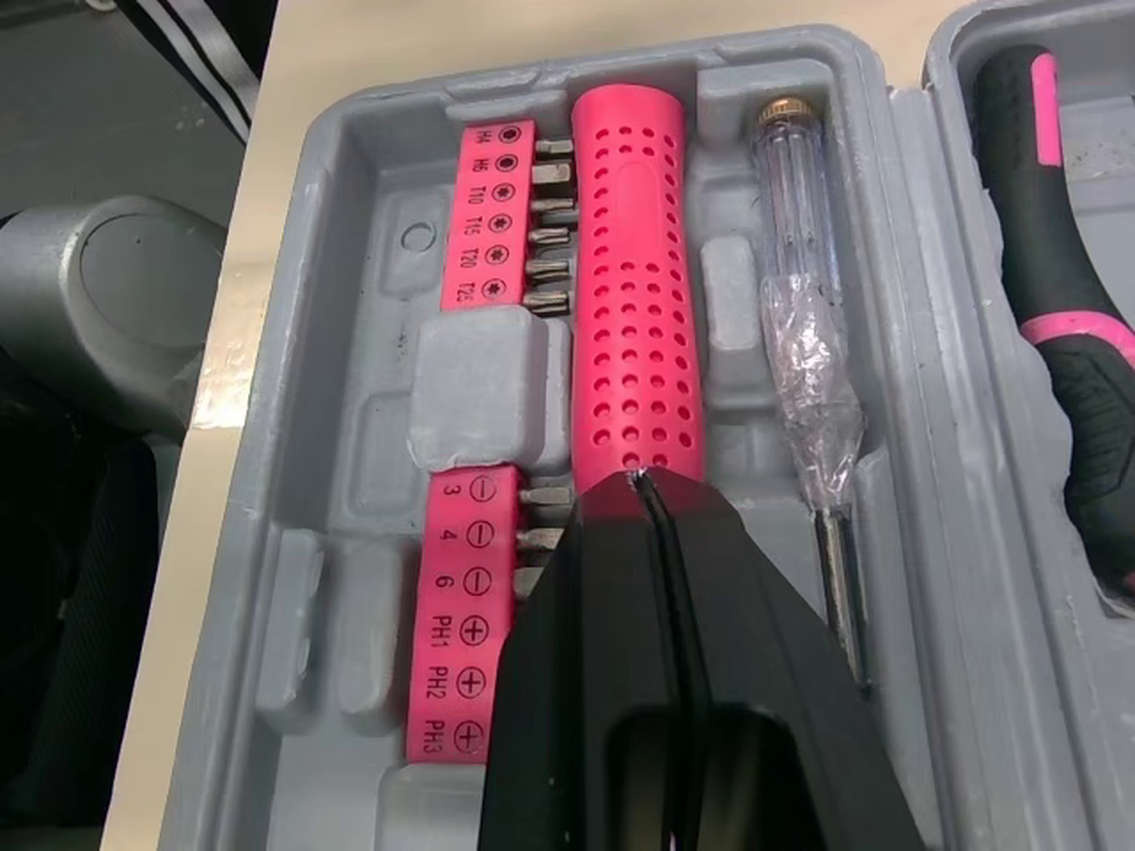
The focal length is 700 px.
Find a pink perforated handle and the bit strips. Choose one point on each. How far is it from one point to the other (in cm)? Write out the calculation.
Pink perforated handle: pixel (639, 282), depth ≈ 12.7 cm
Bit strips: pixel (488, 195), depth ≈ 14.3 cm
Difference across the image ≈ 3.6 cm
Depth difference = 14.3 - 12.7 = 1.6 cm
Distance = sqrt(difference across the image^2 + depth difference^2) = sqrt(3.6^2 + 1.6^2) = 3.9 cm
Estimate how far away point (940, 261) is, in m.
0.118
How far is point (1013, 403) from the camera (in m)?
0.107
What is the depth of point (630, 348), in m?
0.121
